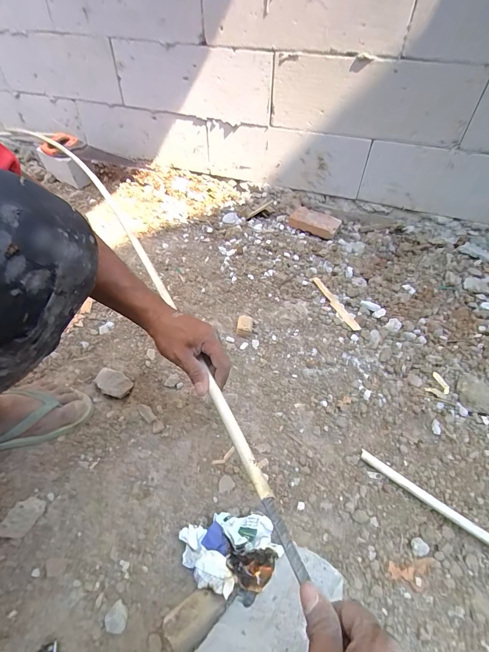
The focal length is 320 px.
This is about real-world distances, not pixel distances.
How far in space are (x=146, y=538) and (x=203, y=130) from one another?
1369 mm

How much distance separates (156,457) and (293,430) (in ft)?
0.824

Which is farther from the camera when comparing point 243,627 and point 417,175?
point 417,175

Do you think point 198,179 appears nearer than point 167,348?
No

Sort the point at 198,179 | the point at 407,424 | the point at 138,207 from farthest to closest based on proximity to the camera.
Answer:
1. the point at 198,179
2. the point at 138,207
3. the point at 407,424

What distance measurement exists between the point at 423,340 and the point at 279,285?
38.2 cm

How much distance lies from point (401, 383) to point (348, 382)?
11.6cm

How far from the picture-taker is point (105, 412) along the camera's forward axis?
603 millimetres

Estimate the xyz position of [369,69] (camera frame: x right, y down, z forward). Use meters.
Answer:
(0.361, -0.744, 0.917)

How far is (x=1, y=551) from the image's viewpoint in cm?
44.7

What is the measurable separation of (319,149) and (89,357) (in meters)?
1.022

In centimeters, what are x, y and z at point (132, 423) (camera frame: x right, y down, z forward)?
(-20.8, 18.3, 59.1)

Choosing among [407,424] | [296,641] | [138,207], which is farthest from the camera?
[138,207]

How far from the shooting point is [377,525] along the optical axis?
505 mm

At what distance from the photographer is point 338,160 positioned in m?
1.133

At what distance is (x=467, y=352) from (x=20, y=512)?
89.7 cm

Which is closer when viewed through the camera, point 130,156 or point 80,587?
point 80,587

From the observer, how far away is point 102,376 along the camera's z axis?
25.16 inches

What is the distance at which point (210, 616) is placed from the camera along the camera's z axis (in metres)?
0.409

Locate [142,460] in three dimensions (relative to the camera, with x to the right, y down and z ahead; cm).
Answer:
(-17.5, 23.2, 54.4)

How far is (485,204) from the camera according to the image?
1027 mm

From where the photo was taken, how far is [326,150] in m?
1.120

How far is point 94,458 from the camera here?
0.537 m
